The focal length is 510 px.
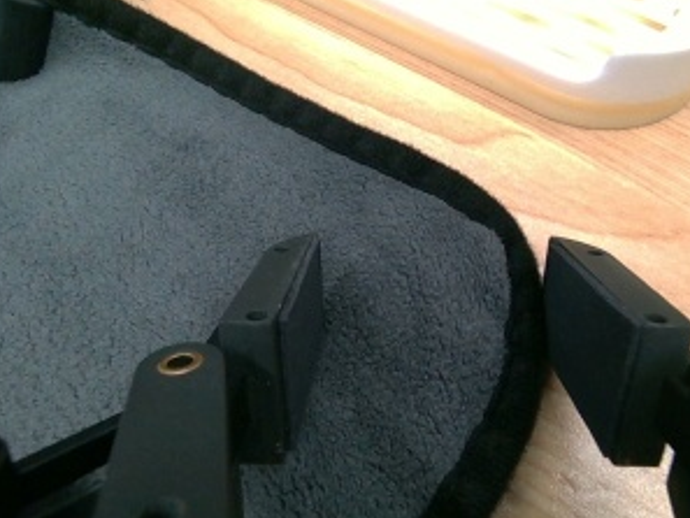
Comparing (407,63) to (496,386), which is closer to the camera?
(496,386)

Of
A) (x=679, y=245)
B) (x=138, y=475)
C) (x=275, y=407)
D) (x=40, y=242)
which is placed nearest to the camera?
(x=138, y=475)

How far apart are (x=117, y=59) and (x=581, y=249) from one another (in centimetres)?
15.3

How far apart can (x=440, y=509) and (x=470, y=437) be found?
0.48 inches

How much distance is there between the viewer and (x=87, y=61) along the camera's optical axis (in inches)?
6.61

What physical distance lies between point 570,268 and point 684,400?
27mm

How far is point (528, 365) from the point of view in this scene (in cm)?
8.8

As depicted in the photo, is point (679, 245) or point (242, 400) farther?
point (679, 245)

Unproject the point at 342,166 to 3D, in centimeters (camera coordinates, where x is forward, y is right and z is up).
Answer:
(13.6, 0.0, 2.5)

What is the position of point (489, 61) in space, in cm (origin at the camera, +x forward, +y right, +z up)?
(13.4, 3.9, 5.4)

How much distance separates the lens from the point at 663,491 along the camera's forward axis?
0.294 ft

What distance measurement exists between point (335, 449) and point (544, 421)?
4.1 cm

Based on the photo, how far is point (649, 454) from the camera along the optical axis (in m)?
0.067

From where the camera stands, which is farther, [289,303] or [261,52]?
[261,52]

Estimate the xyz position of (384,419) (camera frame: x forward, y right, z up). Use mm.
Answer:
(86, 7, -27)

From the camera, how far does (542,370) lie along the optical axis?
88mm

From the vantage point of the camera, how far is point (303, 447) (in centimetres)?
8.6

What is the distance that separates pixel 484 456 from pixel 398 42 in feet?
0.403

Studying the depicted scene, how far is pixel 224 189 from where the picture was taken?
0.129 m

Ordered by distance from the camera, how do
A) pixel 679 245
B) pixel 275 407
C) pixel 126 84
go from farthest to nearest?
pixel 126 84
pixel 679 245
pixel 275 407

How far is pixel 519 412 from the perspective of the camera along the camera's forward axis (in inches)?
3.48

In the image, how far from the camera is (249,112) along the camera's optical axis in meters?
0.150

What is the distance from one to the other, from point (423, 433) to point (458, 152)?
0.078m
